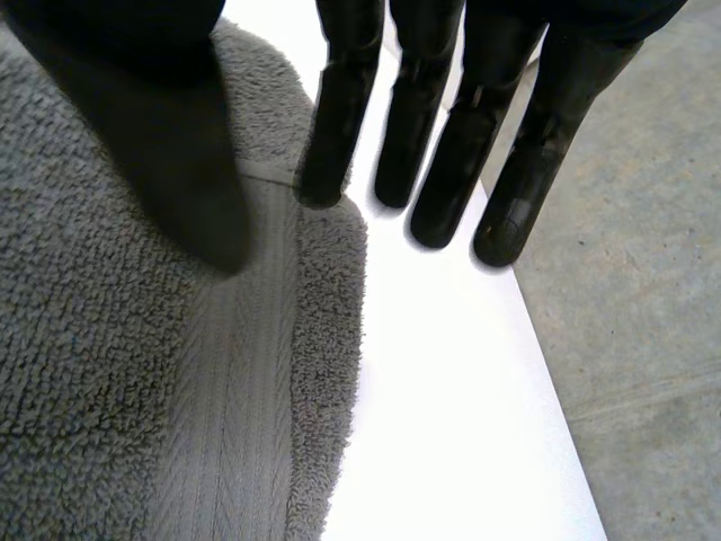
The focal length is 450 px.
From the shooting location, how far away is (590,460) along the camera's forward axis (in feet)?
1.637

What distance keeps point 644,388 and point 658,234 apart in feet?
0.612

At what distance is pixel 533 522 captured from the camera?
0.392 m

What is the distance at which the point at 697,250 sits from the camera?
0.502 m

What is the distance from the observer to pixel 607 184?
60.6cm

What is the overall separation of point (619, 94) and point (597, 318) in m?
0.341

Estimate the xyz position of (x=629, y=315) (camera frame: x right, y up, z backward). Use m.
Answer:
(0.326, -0.058, -0.527)

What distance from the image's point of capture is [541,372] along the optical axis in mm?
548

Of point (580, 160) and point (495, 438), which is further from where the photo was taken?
point (580, 160)

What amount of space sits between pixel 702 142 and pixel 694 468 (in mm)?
378

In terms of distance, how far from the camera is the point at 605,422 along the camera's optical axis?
503 mm

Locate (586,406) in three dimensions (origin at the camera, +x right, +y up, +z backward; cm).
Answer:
(27.3, -16.6, -52.3)

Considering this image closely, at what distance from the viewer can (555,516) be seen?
16.45 inches

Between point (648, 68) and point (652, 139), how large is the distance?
122mm

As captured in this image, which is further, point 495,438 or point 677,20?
point 677,20

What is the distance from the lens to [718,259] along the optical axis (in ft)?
1.592

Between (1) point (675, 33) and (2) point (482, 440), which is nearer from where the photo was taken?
(2) point (482, 440)

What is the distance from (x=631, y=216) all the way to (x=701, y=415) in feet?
0.808

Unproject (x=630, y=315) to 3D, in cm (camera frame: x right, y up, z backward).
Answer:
(32.7, -5.8, -52.6)

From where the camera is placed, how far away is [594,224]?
598mm

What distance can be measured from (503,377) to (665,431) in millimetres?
175
